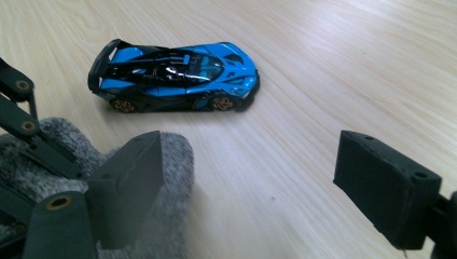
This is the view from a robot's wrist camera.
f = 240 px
Q1. the car, width
A1. 0.055 meters

Q2. How long is the car in actual size?
A2. 0.153 meters

Q3. What depth would a depth sensor at the camera report for the car?
A3. 0.203 meters

